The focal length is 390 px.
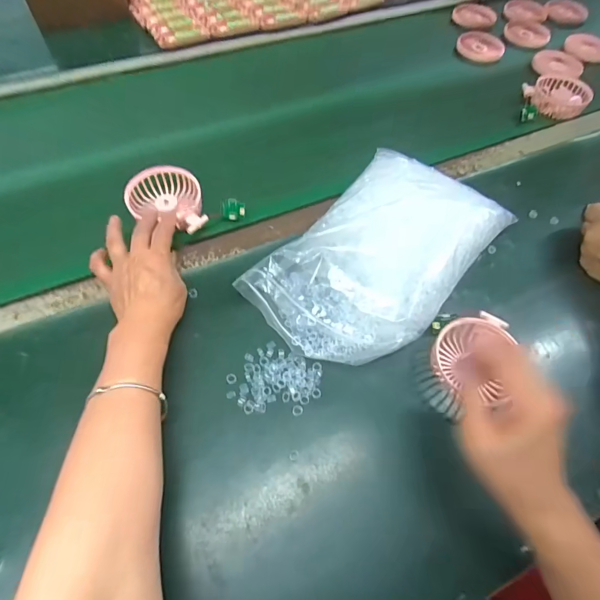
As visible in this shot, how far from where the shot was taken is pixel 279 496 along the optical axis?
34.0cm

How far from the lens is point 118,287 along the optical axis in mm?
391

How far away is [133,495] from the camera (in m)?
0.262

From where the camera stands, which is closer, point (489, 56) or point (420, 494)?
point (420, 494)

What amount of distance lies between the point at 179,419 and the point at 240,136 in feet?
1.468

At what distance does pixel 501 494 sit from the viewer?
27.6cm

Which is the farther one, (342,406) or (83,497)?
(342,406)

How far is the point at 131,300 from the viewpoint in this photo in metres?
0.373

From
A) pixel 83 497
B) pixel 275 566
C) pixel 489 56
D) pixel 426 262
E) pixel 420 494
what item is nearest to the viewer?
pixel 83 497

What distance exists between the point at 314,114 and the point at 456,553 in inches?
23.01

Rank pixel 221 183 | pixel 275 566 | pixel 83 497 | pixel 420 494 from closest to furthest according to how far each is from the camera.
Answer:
pixel 83 497, pixel 275 566, pixel 420 494, pixel 221 183

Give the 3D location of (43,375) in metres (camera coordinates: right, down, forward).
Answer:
(-0.251, 0.073, 0.382)

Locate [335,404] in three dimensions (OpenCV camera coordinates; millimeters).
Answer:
(36, 105, 390)

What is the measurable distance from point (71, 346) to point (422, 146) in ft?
1.737

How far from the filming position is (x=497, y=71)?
2.466 feet

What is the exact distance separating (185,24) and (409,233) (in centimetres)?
65.3

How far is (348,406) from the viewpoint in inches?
15.45

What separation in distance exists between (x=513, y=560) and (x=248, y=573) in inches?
8.80

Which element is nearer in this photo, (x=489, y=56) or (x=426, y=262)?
(x=426, y=262)

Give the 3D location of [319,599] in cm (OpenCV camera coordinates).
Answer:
(1.6, 23.6, 30.8)

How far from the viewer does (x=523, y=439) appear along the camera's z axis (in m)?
0.260

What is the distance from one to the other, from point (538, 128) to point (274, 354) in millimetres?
595

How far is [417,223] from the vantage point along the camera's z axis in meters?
0.436
